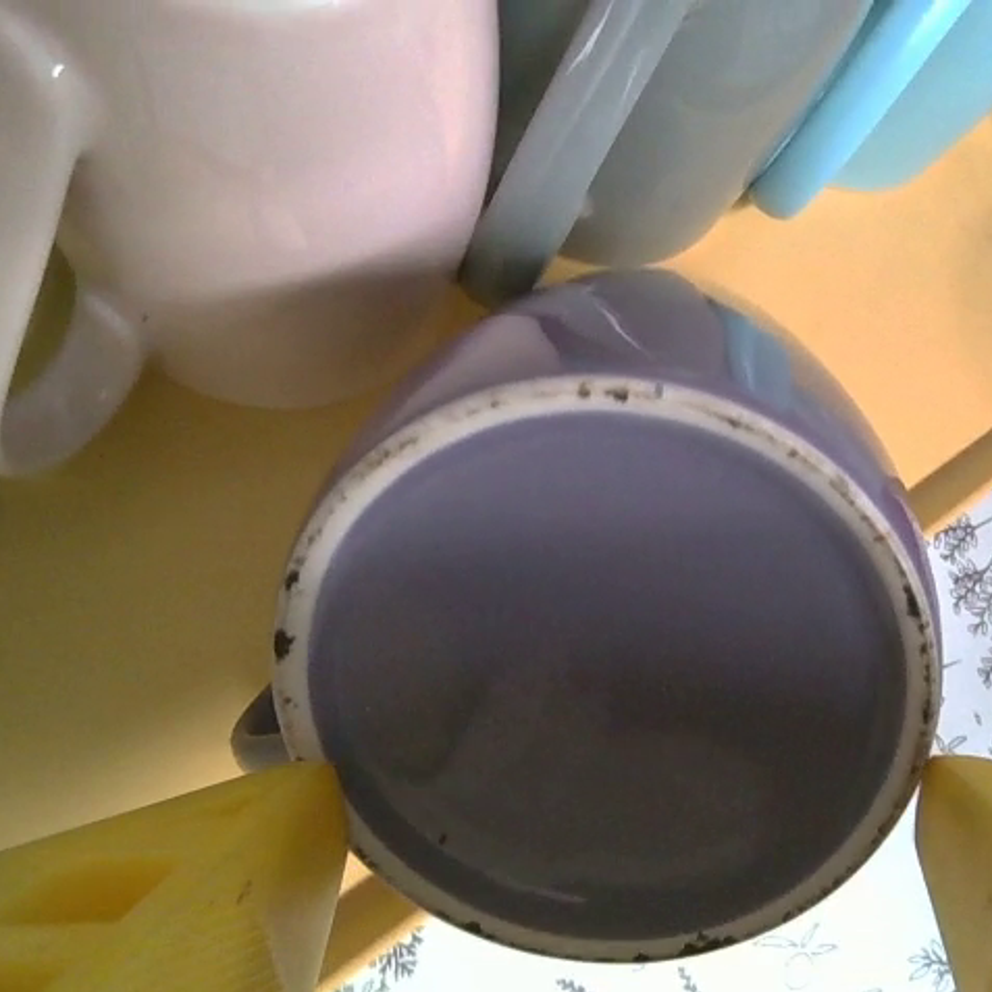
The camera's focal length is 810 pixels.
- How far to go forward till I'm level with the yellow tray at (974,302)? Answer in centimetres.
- Looks like 17.6 centimetres.
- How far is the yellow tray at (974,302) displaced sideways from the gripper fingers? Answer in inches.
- 4.2 inches to the right.
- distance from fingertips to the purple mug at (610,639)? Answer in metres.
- The purple mug at (610,639) is 0.020 metres away.
